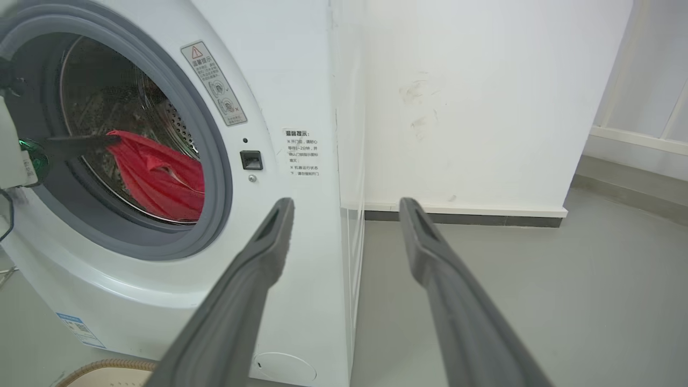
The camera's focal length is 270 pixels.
Give me the depth of the point at (x=188, y=97). (Unit: cm) Number only. 26.7
Find the distance between the point at (x=260, y=364) and the camera. (Unit: cm) Number only. 47.5
camera to the point at (x=301, y=112) distance pls
(Unit: cm) Number only. 24.1
Depth of the point at (x=422, y=21) from the viewer in cm? Number only. 69.0
